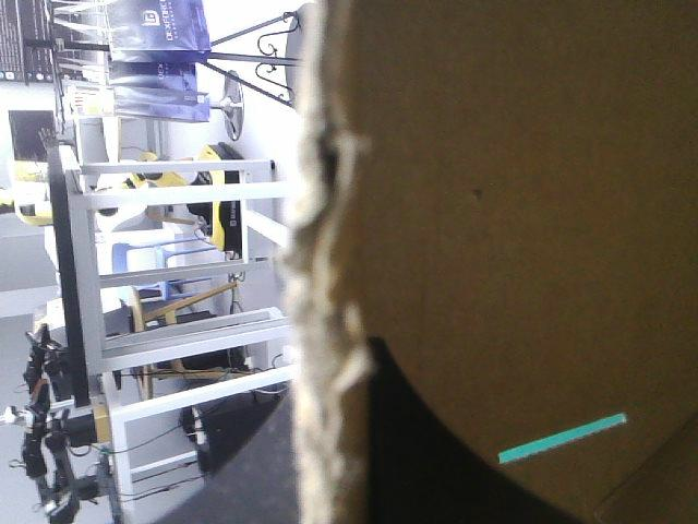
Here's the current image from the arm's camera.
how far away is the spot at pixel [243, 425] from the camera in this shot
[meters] 2.267 meters
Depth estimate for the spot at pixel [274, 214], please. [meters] 2.811 meters
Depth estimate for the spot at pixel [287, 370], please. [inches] 86.0 inches
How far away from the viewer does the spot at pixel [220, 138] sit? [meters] 3.557 meters
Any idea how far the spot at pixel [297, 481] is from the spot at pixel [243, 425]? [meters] 2.366 meters
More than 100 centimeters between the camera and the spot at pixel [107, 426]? Yes
